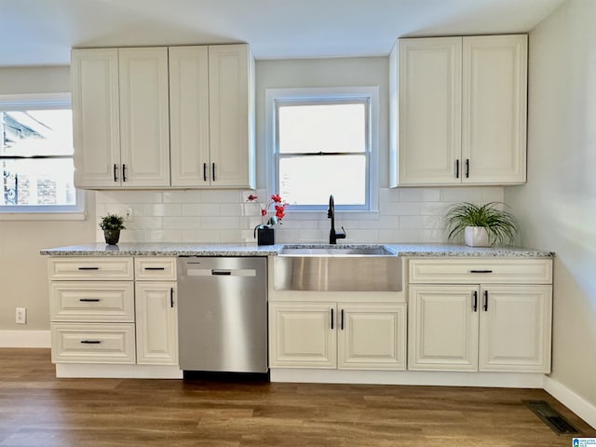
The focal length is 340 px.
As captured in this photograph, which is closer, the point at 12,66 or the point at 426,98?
the point at 426,98

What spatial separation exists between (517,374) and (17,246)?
397 centimetres

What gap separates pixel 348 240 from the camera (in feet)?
9.08

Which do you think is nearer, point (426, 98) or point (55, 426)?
point (55, 426)

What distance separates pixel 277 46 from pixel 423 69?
108cm

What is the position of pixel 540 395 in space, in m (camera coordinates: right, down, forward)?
(1.50, 1.06, 2.08)

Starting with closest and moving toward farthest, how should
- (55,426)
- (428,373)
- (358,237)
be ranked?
(55,426), (428,373), (358,237)

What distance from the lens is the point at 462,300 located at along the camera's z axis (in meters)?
2.14

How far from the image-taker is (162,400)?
2.06 meters

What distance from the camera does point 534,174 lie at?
228 cm

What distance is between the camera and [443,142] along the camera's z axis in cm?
239

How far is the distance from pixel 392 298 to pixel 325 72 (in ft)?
6.11

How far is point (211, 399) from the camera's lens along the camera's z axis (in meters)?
2.07

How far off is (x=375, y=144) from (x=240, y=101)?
3.68ft

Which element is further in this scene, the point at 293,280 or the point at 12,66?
the point at 12,66

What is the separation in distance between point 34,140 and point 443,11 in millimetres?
3358

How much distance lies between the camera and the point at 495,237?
255 cm

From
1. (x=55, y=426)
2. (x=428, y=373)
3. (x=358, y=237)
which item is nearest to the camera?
(x=55, y=426)

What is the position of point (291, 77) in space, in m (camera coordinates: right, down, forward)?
(-0.05, -1.20, 2.79)

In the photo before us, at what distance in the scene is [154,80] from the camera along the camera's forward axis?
2.49m

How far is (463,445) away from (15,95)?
160 inches

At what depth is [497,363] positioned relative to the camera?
213 cm

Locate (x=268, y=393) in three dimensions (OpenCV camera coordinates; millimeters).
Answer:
(-185, 1071, 2127)
